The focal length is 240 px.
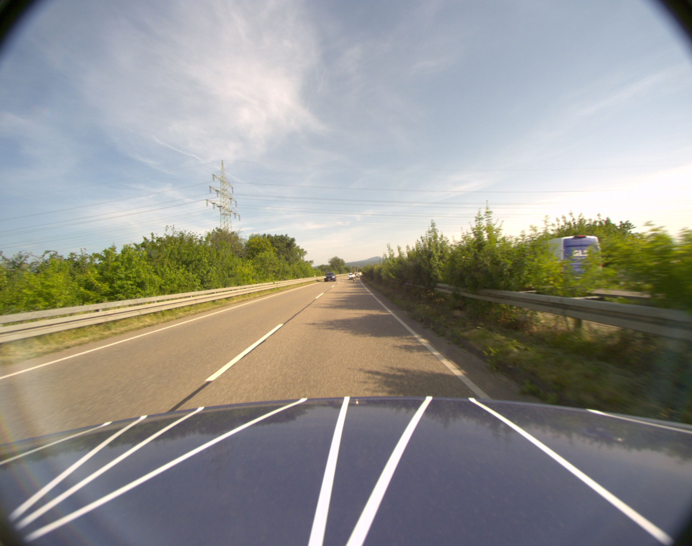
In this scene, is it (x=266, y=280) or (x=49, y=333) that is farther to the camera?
(x=266, y=280)

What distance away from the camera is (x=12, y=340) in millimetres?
5010

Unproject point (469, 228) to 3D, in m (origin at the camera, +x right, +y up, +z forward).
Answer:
(3.12, 1.20, 6.22)

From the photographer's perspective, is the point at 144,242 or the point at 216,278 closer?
the point at 216,278

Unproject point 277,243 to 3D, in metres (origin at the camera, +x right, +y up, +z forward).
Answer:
(-21.05, 9.59, 73.24)

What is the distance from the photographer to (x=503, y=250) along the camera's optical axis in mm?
5163

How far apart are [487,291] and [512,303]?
0.62 m

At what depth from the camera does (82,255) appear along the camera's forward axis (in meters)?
28.4

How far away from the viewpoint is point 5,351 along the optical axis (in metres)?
5.02

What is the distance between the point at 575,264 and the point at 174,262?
67.1 ft

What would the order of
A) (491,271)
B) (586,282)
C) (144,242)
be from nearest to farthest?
1. (586,282)
2. (491,271)
3. (144,242)

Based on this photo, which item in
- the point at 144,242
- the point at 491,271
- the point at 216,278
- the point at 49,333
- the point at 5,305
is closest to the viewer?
the point at 491,271

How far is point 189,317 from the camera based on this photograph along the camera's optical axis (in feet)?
32.4

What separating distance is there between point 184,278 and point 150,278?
2.99 m

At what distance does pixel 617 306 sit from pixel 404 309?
6.30 m

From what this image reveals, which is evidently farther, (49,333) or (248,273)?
(248,273)

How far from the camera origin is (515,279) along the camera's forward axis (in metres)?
5.20

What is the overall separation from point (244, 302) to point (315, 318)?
7.61 m

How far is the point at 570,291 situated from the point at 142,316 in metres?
11.3

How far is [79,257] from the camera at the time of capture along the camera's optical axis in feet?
92.3

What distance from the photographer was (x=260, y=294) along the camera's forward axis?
1845cm

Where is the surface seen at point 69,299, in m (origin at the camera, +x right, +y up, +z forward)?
(-11.16, -0.95, 9.74)

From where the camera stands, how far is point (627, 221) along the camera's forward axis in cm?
3074
